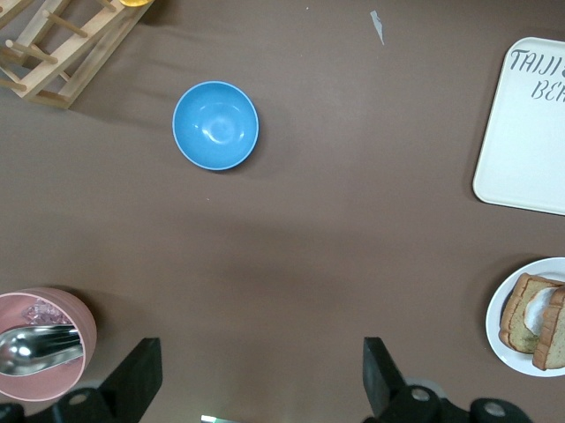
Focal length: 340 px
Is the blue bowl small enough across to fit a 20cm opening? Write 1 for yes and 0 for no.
1
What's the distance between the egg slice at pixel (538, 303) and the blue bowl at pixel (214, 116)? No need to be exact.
~62cm.
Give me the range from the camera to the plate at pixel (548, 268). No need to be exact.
~57cm.
